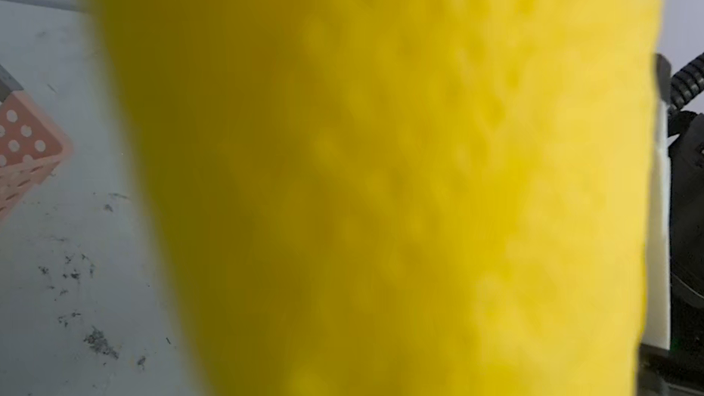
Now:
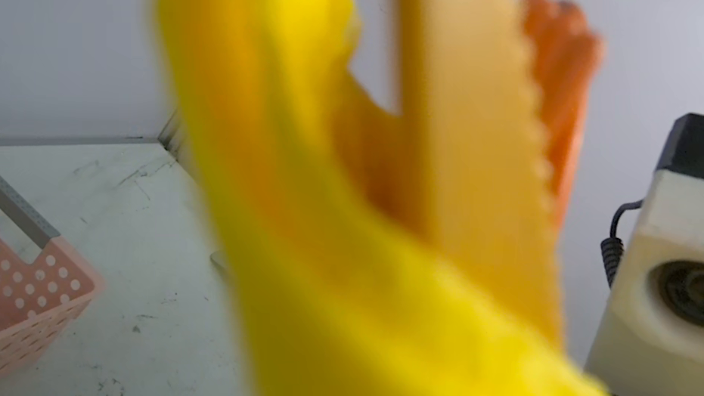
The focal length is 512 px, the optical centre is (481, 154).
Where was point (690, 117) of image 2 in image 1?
moved
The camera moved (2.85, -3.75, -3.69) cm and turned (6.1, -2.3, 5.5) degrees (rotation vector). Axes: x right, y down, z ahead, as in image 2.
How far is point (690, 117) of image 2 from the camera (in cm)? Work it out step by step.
Same point in image 1: it moved, so can't triangulate
Estimated depth: about 12.0 cm
